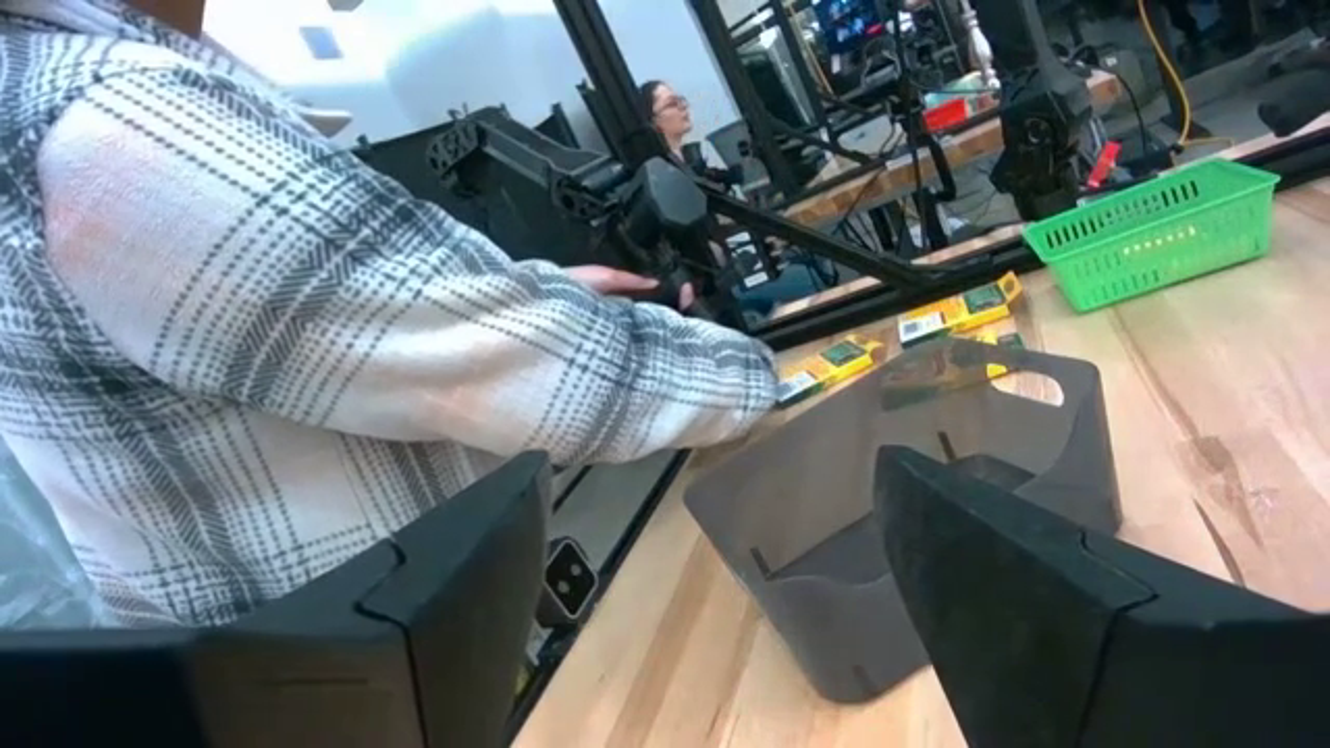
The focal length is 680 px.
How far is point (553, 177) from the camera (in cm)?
62.6
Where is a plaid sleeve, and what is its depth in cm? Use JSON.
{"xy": [287, 287], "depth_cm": 33.7}
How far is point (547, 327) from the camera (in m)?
0.398
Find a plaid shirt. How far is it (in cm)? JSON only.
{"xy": [287, 354], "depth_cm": 34.8}
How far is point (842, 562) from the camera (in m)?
0.403
